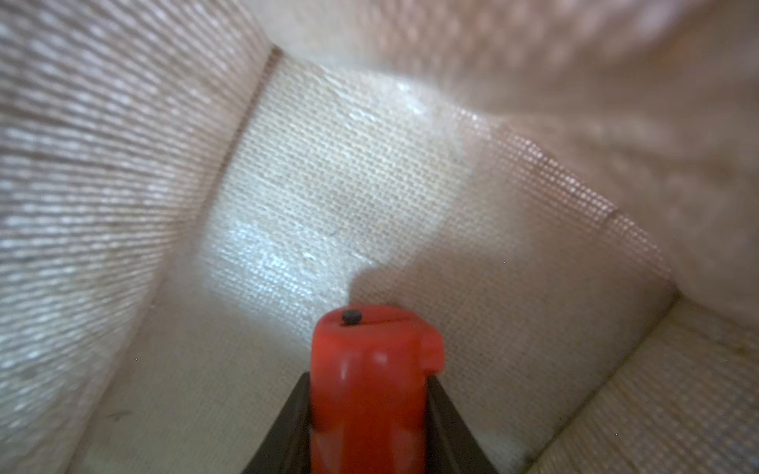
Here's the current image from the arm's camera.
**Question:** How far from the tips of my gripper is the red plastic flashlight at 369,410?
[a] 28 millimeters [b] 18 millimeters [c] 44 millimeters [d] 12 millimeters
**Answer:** a

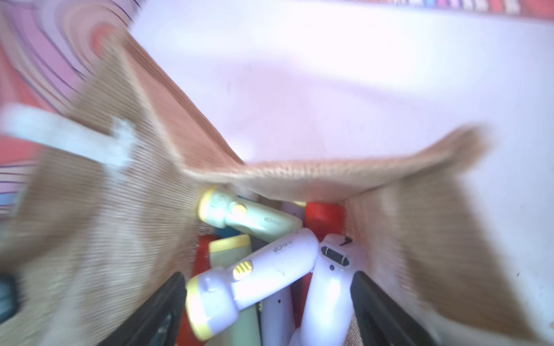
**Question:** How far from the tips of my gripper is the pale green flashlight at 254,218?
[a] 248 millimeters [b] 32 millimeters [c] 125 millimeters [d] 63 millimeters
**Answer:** c

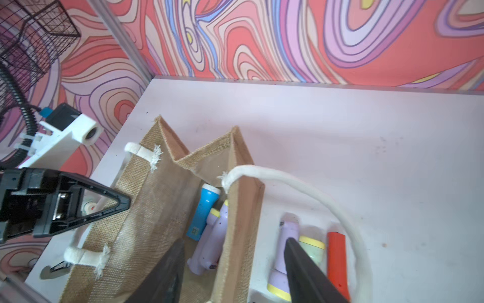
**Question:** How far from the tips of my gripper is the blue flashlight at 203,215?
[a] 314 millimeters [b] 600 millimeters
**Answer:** a

